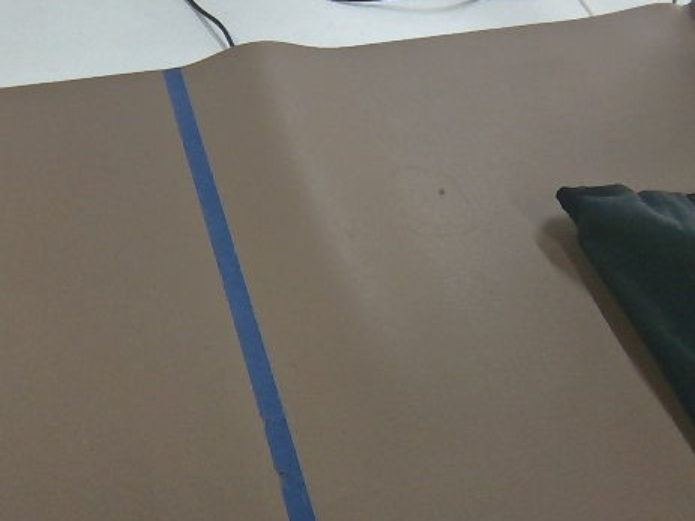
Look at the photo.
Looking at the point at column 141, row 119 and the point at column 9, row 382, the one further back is the point at column 141, row 119.
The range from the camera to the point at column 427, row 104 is 409 millimeters.
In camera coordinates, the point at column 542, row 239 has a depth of 369 millimeters.
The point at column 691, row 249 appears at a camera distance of 345 millimeters.
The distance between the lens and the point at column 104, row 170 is 349 millimeters.
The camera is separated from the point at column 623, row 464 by 307 millimeters.
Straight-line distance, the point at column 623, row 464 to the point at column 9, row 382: 264 millimeters.
